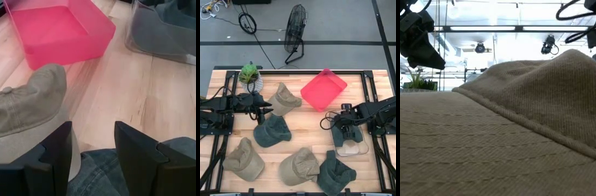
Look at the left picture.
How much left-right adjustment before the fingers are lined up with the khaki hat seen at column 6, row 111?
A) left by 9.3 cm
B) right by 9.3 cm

A)

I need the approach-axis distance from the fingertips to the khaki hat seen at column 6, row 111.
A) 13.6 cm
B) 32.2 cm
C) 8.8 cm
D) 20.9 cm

C)

